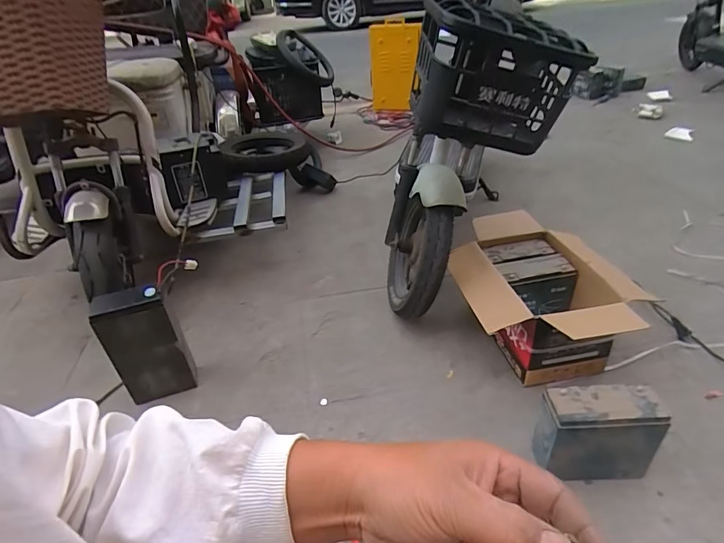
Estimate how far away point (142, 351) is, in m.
0.923
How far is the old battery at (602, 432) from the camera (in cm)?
76.3
